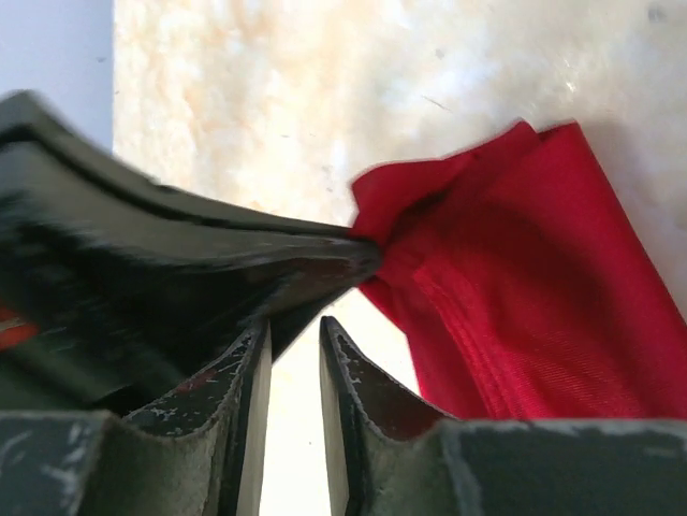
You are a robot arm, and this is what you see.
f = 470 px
left/right shift for the cloth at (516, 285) (centimetres; count right as positive) = 6.7
